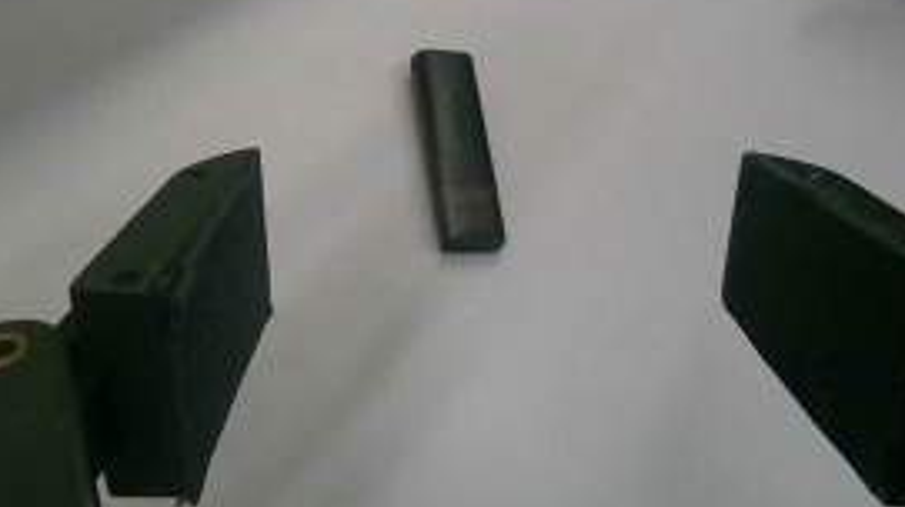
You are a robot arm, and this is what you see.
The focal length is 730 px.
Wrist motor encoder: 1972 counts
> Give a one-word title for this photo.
Gripper
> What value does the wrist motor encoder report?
1972 counts
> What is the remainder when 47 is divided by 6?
The remainder is 5
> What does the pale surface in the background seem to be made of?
It seems to be made of smooth white or light grey fabric.
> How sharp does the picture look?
It looks somewhat soft and grainy rather than crisp.
